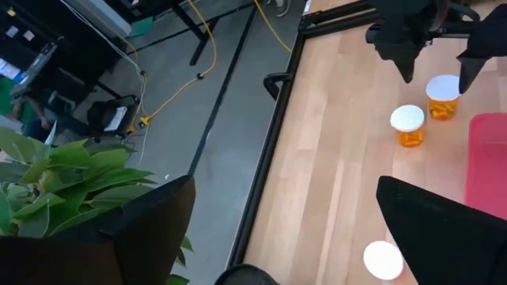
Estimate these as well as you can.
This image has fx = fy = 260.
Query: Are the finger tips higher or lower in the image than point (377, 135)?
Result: Lower.
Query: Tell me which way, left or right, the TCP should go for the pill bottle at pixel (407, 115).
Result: right
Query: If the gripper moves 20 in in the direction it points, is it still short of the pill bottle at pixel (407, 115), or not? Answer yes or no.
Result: No.
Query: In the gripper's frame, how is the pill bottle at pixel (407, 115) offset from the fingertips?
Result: 8.8 in to the right; 1.4 in down; 11.4 in forward.
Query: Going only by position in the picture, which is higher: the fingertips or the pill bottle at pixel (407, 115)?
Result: The pill bottle at pixel (407, 115).
